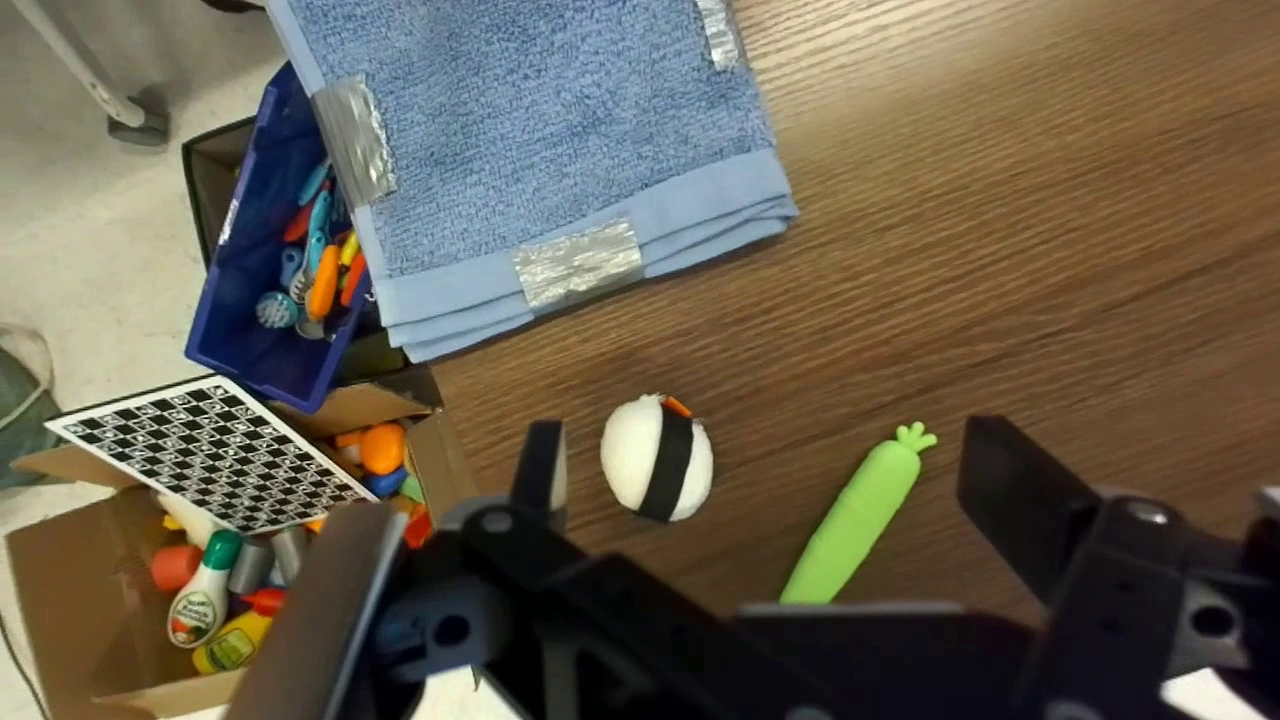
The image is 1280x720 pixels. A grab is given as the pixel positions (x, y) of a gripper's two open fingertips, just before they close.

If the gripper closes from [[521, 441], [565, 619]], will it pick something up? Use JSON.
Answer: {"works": false, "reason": "misses"}

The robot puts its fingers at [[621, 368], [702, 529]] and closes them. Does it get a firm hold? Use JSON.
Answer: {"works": true}

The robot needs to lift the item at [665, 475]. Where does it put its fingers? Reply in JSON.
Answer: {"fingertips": [[581, 444], [736, 454]]}

